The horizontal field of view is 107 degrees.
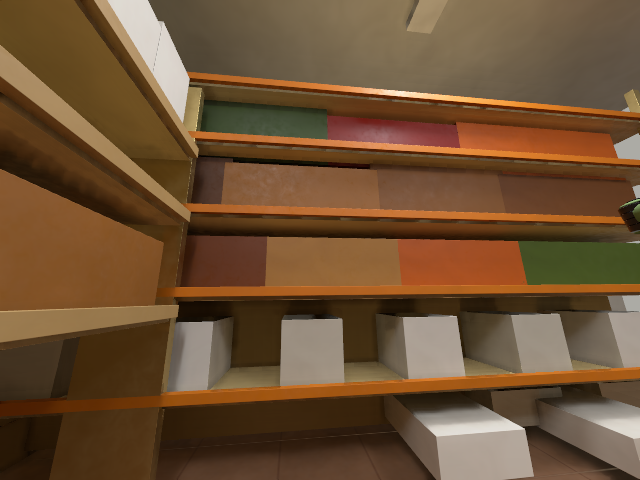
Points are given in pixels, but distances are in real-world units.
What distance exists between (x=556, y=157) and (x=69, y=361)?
11.044 feet

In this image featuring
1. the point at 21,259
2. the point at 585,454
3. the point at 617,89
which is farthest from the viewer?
the point at 617,89

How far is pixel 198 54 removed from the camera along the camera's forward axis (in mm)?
2510

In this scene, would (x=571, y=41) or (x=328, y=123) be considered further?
(x=571, y=41)

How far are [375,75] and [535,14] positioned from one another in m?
1.462

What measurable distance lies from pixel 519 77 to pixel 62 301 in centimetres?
429.9

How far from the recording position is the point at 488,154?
5.573 feet

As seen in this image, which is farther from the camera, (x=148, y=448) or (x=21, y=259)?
(x=148, y=448)

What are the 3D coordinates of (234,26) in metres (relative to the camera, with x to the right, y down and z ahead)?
(-0.807, -2.015, 2.259)

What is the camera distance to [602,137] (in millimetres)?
2075

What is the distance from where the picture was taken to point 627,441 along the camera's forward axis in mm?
1207

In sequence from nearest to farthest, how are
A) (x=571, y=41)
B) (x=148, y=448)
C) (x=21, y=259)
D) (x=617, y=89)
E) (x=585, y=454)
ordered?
(x=21, y=259)
(x=148, y=448)
(x=585, y=454)
(x=571, y=41)
(x=617, y=89)

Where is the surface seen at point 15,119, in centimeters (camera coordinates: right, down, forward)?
(-69.1, -27.3, 54.3)

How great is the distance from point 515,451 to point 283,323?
1.318 meters

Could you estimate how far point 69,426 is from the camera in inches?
41.76

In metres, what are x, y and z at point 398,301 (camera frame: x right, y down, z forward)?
(0.657, 0.515, 2.004)

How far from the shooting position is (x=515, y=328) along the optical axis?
1.542 m

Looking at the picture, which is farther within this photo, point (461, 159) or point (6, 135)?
point (461, 159)

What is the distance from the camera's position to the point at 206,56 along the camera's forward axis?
99.66 inches

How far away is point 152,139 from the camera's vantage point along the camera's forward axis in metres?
1.221

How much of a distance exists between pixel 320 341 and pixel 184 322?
77.0cm

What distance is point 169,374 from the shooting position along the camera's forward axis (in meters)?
1.263

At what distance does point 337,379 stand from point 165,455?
4.067ft
